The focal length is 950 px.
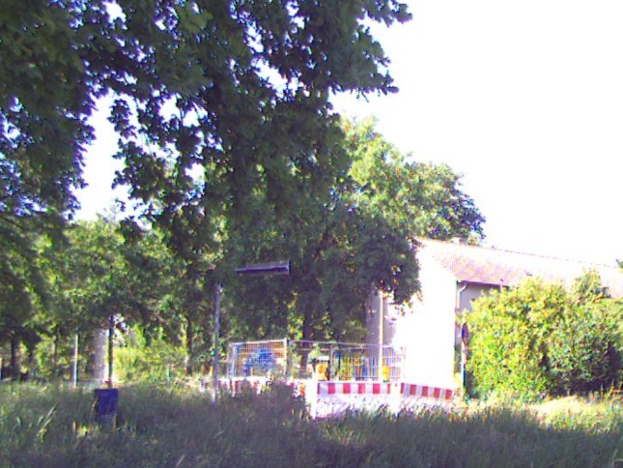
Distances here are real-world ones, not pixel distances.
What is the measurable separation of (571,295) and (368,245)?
72.6 feet

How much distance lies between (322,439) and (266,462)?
905mm

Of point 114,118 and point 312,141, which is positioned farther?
point 114,118

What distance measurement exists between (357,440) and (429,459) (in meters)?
0.72

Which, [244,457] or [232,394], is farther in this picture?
[232,394]

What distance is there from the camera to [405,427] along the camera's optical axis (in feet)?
28.6

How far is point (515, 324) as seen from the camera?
46414 millimetres

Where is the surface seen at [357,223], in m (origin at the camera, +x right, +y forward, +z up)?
(1.58, 32.29, 0.31)

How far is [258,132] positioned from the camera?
662 cm

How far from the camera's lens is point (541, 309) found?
47.4 meters

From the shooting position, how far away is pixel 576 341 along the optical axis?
4481 centimetres

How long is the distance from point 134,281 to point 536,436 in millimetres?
31927

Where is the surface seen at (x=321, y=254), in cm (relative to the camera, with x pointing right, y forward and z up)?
(34, 3194, -71)

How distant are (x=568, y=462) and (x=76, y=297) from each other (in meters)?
33.8

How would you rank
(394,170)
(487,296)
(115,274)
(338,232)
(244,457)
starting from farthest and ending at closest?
(487,296)
(115,274)
(338,232)
(394,170)
(244,457)

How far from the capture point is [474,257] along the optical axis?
6172 cm

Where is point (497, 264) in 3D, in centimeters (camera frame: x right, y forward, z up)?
(1217, 6195, -193)

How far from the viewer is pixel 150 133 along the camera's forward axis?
716cm

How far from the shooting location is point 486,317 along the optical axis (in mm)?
47912

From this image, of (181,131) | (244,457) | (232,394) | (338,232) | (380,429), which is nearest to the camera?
(244,457)

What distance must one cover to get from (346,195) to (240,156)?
25.6 meters

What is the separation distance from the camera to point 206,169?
7.87 m
